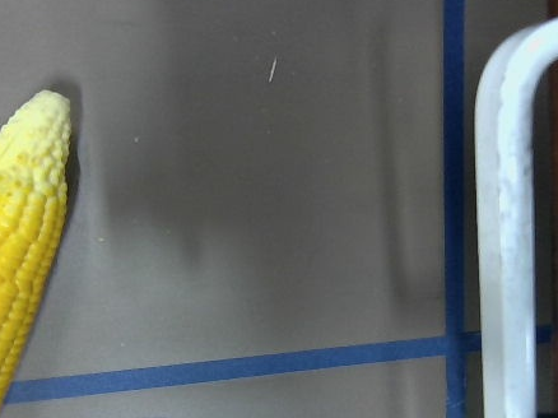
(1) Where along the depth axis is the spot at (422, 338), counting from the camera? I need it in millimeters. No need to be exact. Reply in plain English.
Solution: Approximately 285 millimetres.
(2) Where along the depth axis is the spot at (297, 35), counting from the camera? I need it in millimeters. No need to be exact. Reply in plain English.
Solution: Approximately 254 millimetres.
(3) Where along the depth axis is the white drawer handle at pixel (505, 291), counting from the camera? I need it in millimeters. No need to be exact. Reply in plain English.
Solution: Approximately 126 millimetres.
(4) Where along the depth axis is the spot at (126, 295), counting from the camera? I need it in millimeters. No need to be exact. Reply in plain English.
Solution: Approximately 260 millimetres.
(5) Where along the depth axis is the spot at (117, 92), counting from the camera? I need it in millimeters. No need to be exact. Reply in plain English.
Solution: Approximately 247 millimetres.
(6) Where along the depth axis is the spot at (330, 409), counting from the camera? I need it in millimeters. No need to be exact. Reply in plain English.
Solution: Approximately 283 millimetres.
